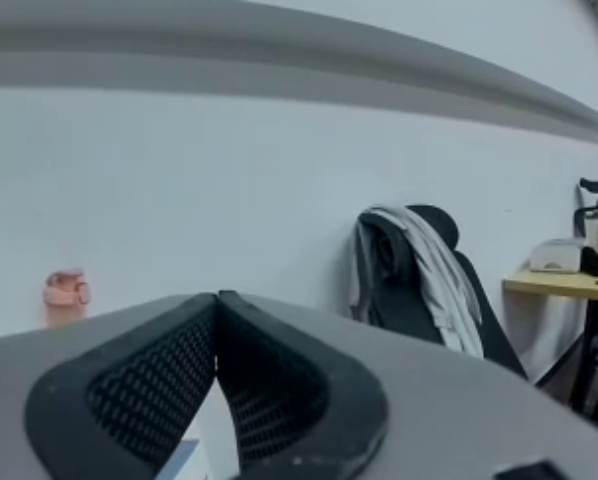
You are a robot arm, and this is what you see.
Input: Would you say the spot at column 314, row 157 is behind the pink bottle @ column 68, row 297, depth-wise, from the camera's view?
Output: Yep.
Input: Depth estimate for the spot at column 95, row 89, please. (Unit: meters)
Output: Around 0.474m.
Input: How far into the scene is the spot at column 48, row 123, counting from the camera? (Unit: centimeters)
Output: Around 44.0cm.
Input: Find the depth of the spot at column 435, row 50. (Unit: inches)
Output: Around 29.3in.
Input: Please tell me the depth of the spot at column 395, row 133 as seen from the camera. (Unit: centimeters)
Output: Around 84.3cm.
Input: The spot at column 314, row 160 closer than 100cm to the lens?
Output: Yep.
